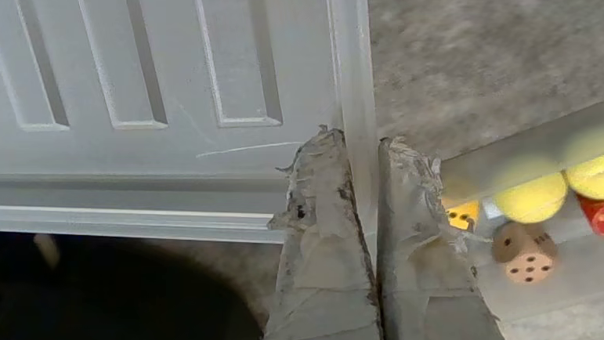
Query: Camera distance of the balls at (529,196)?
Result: 45.2 centimetres.
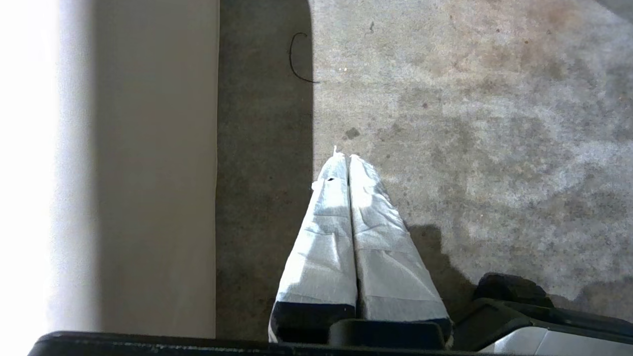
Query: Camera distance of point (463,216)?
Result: 59.1 centimetres.
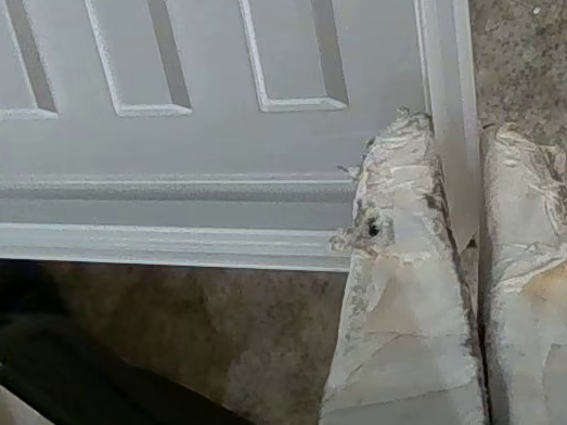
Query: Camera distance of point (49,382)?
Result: 37.3 centimetres.
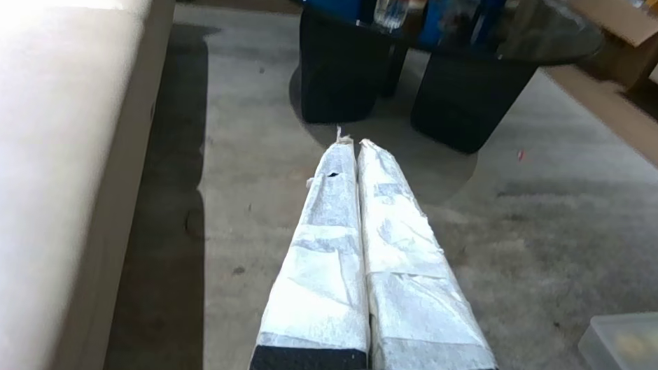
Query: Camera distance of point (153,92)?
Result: 100.6 centimetres.
